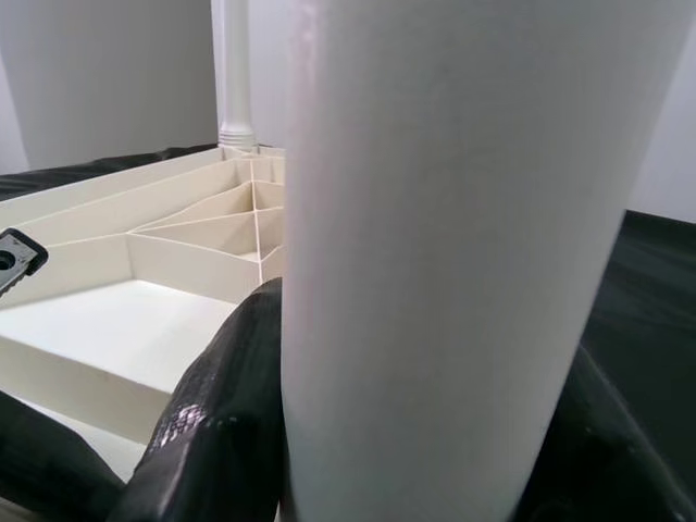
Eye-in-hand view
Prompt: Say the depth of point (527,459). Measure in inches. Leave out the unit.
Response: 2.2

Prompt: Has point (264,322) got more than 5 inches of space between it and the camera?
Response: no

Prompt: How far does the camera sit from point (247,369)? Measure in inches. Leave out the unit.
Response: 2.4

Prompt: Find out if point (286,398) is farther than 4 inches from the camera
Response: no

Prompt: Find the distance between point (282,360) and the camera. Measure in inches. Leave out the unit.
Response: 2.3

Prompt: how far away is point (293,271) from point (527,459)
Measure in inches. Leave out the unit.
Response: 1.5

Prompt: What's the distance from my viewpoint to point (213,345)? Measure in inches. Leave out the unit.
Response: 2.6

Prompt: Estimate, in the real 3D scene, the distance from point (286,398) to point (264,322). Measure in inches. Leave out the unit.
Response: 0.5

